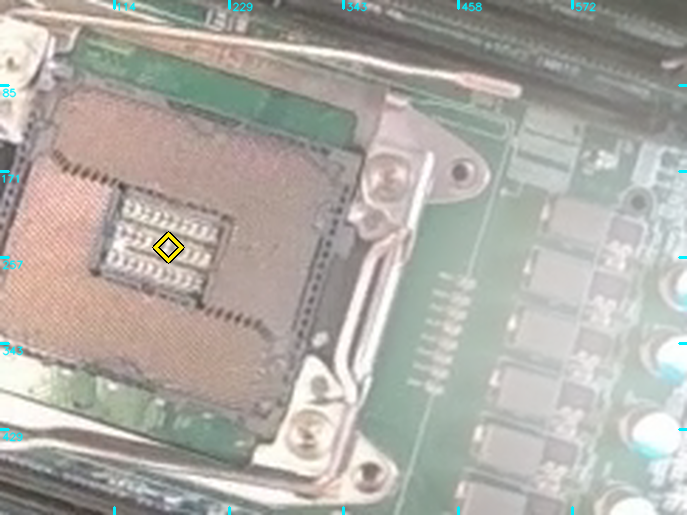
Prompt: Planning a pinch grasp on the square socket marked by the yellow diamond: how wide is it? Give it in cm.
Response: approx. 5.8cm

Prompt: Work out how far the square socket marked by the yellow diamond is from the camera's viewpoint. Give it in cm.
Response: approx. 19.7cm

